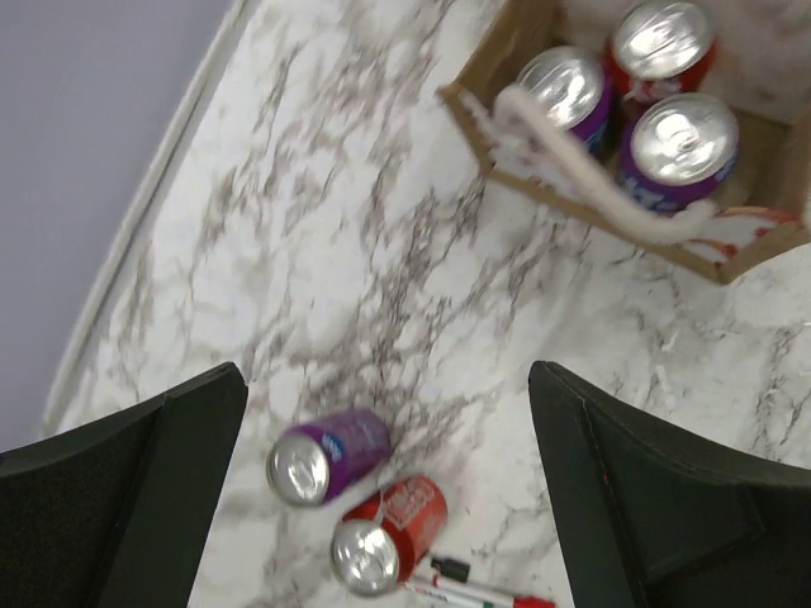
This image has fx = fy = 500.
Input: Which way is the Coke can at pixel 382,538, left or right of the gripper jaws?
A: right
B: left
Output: B
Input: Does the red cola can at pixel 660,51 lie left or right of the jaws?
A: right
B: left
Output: A
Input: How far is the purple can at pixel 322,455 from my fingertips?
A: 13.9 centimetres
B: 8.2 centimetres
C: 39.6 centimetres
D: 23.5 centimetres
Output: D
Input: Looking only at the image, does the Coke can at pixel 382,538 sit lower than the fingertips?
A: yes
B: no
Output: A
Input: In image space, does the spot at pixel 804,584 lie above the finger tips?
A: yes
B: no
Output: B
